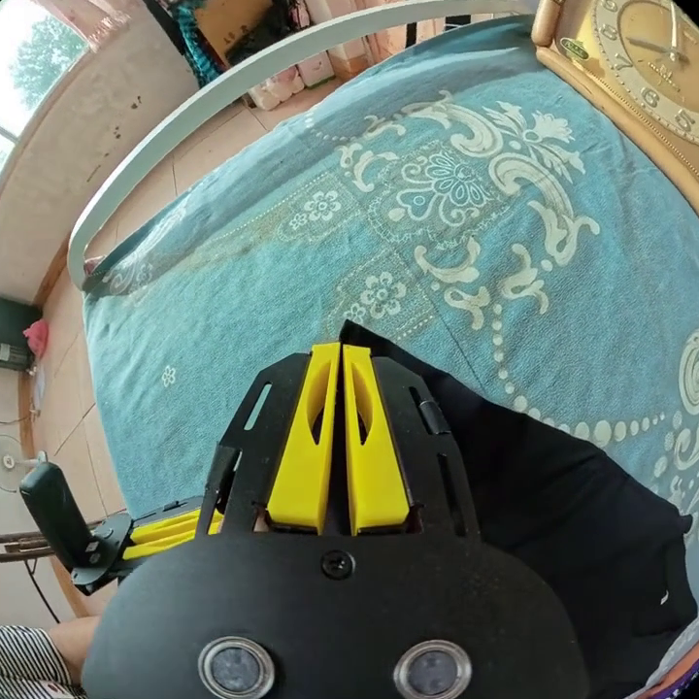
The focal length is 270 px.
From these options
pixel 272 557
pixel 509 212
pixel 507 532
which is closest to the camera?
pixel 272 557

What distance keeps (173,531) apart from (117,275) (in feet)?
1.328

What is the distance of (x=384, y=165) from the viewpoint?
26.4 cm

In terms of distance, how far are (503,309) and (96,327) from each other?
0.584 metres

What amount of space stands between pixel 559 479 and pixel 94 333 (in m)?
0.656

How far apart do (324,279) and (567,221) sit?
10.18 inches

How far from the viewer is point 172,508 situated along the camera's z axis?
0.233 metres

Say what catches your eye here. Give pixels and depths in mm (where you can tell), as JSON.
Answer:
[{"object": "shirt", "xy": [549, 503], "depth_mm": 170}, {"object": "gold clock", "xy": [675, 66]}, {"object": "teal patterned blanket", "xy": [451, 202], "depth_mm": 239}, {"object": "white bed rail", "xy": [257, 76]}]

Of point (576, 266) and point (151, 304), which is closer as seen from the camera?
point (576, 266)

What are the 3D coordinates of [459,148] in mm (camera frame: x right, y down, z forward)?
(127, -228, 246)

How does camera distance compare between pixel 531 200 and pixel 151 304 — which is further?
pixel 151 304

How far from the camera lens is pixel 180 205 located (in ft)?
1.121

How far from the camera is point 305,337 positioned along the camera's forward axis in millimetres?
253

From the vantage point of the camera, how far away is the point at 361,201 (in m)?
0.263

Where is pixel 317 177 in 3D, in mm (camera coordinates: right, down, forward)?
(-36, -204, 283)

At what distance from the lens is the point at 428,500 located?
6.1 centimetres

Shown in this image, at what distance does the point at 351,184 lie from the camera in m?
0.270

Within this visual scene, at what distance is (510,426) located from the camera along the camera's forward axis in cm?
19.1
